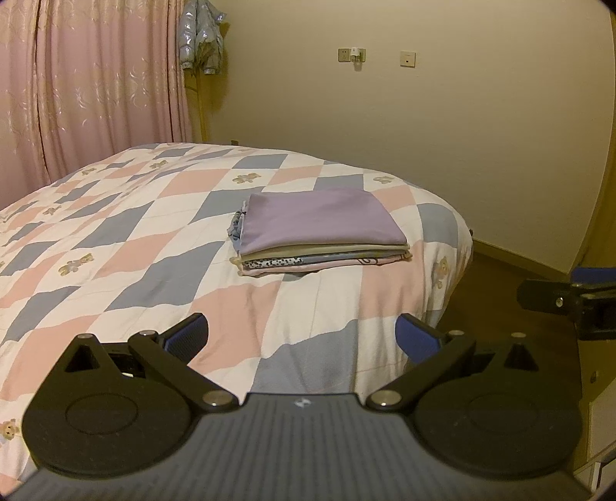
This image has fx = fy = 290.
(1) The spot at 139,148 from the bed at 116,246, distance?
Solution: ~110.8 cm
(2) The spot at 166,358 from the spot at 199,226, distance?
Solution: ~51.7 cm
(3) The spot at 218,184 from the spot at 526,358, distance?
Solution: ~74.9 cm
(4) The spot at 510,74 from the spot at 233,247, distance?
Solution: ~181.1 cm
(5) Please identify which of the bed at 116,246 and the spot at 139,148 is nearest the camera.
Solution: Pretty sure it's the bed at 116,246.
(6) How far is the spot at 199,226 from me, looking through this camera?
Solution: The spot at 199,226 sits about 55.5 cm away.
